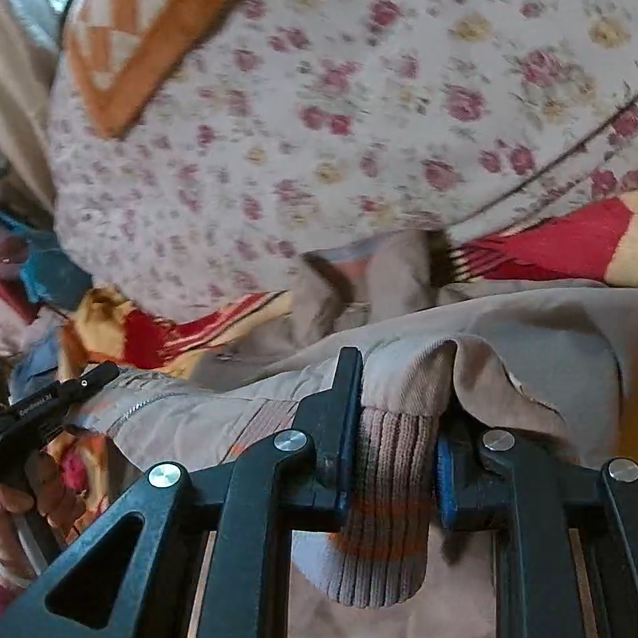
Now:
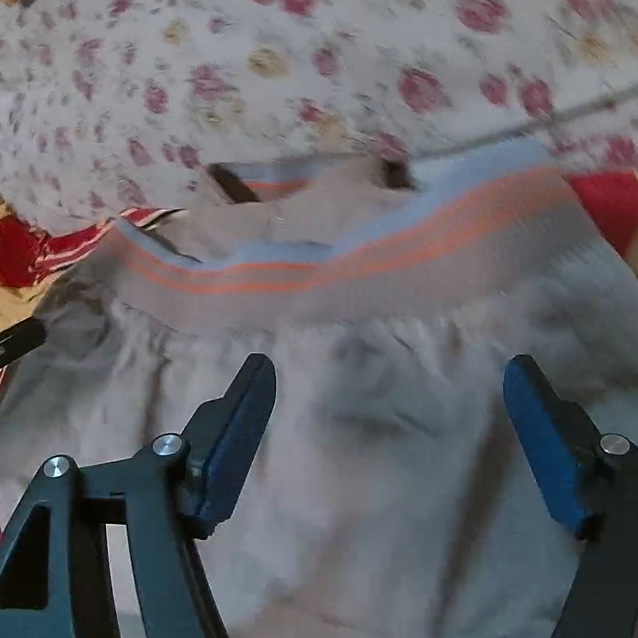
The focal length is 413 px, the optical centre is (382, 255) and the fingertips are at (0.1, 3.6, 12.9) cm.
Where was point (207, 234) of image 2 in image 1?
[308, 305]
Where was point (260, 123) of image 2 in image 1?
[334, 218]
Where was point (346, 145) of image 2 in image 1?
[398, 224]
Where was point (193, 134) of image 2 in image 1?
[286, 232]
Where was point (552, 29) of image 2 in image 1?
[519, 103]
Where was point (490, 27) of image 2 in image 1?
[474, 115]
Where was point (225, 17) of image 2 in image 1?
[289, 141]
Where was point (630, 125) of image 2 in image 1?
[603, 158]
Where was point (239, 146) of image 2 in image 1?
[322, 237]
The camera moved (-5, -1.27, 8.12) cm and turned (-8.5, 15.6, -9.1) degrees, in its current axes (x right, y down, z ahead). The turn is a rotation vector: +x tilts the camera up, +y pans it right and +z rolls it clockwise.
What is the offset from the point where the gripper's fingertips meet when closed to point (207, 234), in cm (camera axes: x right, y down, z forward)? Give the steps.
Match in image 1: (308, 305)
Lens distortion: too large to triangulate
Depth: about 26.4 cm
Right of the camera: about -12.0 cm
Down from the camera: about -1.4 cm
From the fingertips = (right, down, depth) - fingertips = (-12.0, -1.4, 26.4) - (0.1, 3.6, 12.9) = (-12.1, -5.0, 13.5) cm
Would closing now pinch that exact spot? no
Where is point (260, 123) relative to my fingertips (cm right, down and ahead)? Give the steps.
Match in image 1: (334, 218)
Lens distortion: too large to triangulate
Depth: about 27.1 cm
Right of the camera: about -8.6 cm
Down from the camera: about -9.3 cm
From the fingertips = (right, down, depth) - fingertips = (-8.6, -9.3, 27.1) - (0.1, 3.6, 12.9) = (-8.7, -12.9, 14.2) cm
Would closing now pinch that exact spot? no
